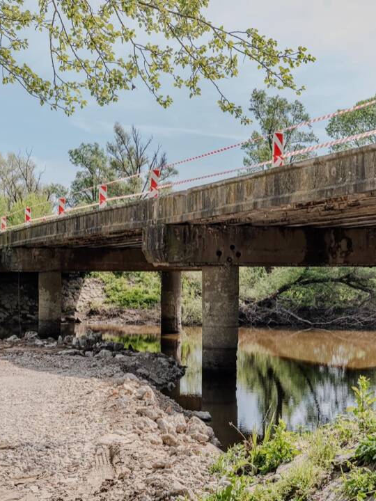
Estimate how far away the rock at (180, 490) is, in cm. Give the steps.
Opposite edges: (167, 493), (192, 493)
Real span: about 22.9 cm
Span in pixels = 192 - 167 = 25 px
Focal length: about 580 px
Distance = focal length * real span / span in pixels = 580 * 22.9 / 25 = 531.3 cm
